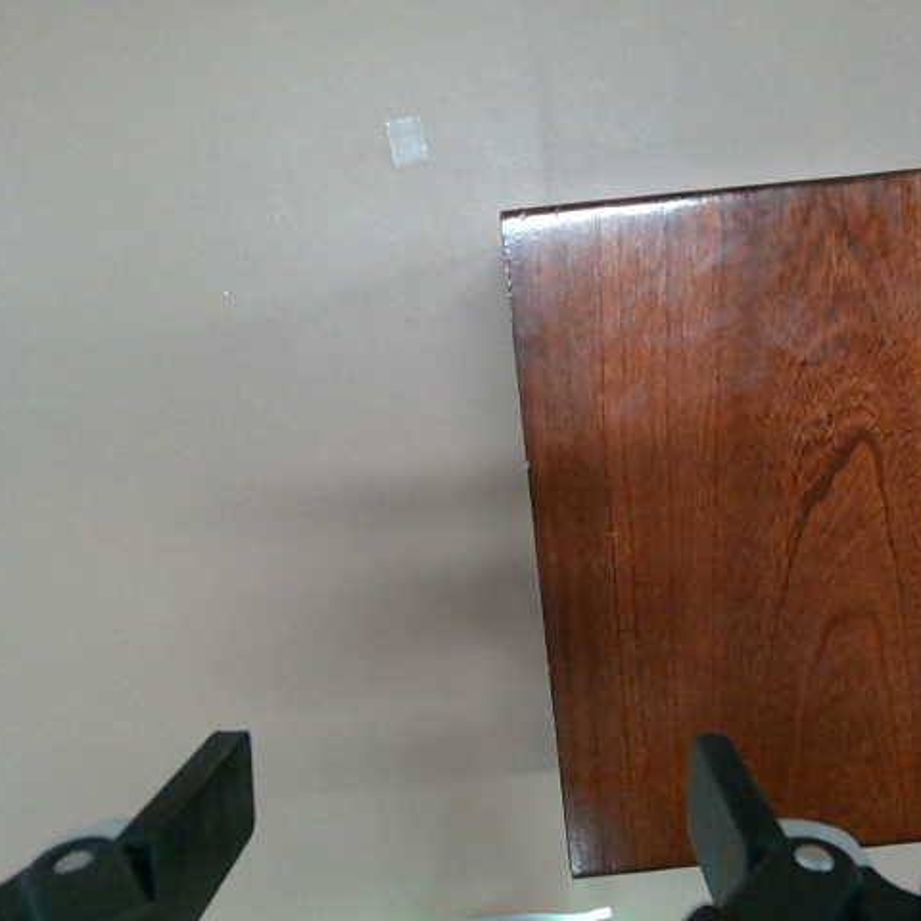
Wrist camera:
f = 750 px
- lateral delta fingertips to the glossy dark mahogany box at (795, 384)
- right 5.4 inches
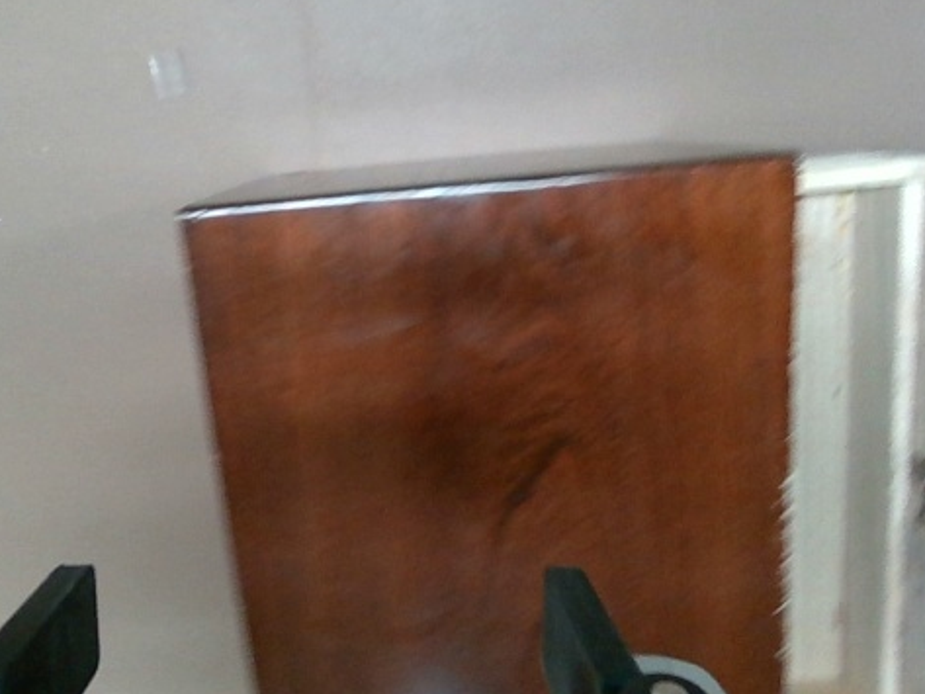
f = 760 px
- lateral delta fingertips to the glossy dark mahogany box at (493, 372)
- right 2.5 inches
